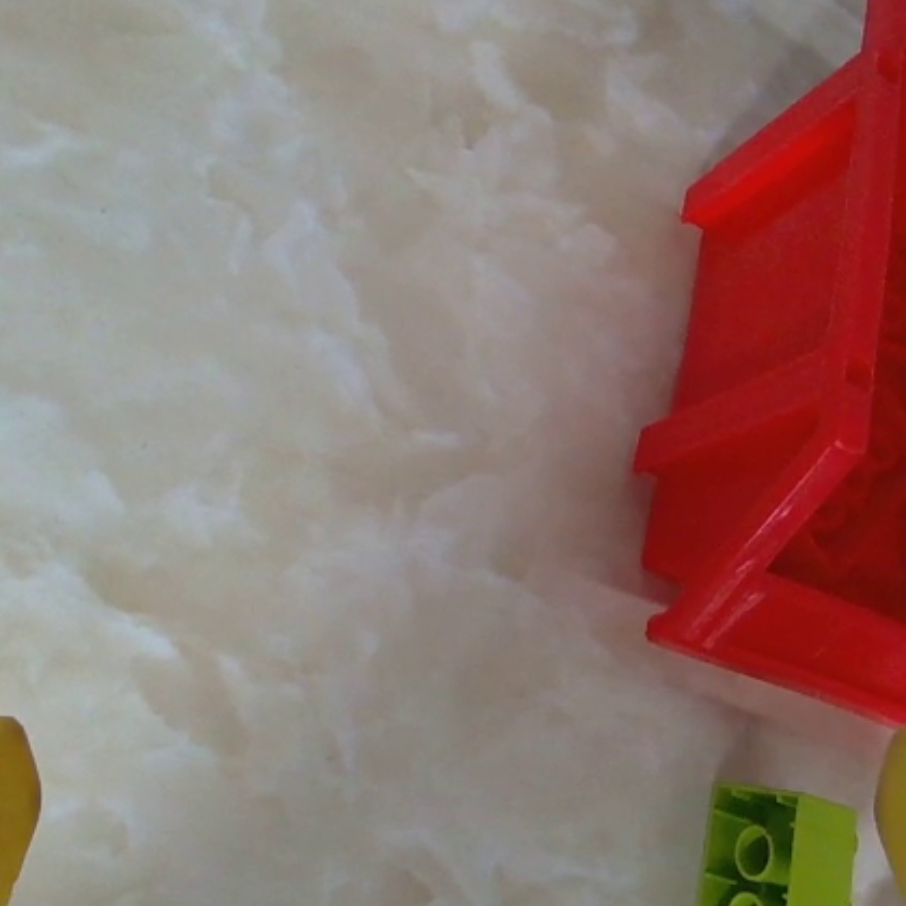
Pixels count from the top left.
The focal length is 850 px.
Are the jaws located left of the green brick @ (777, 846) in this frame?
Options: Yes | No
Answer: Yes
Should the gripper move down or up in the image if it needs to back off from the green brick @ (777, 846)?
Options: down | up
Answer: up
